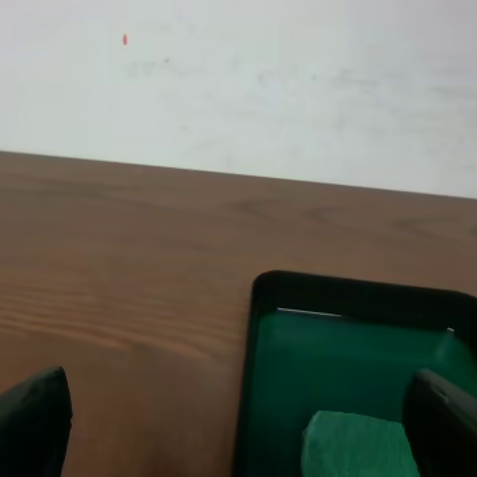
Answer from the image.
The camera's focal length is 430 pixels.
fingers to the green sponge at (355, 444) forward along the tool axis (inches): 4
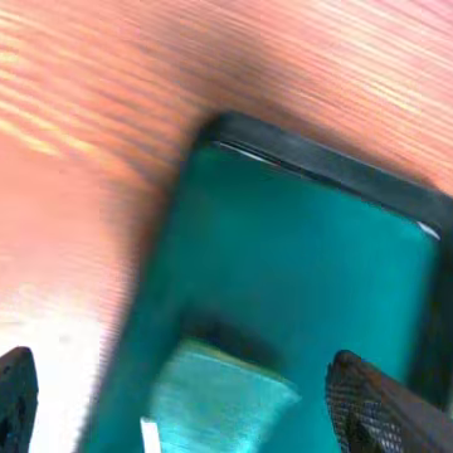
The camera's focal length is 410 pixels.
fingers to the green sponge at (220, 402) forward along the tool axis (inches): 3
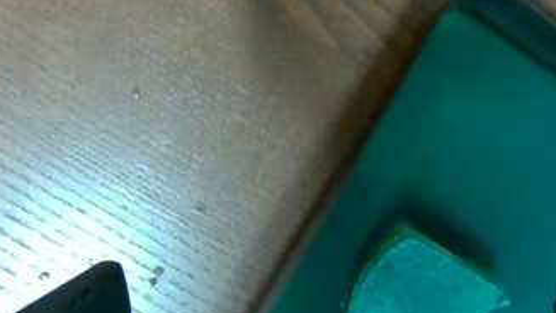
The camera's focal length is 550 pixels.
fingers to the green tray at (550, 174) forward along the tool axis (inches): 8
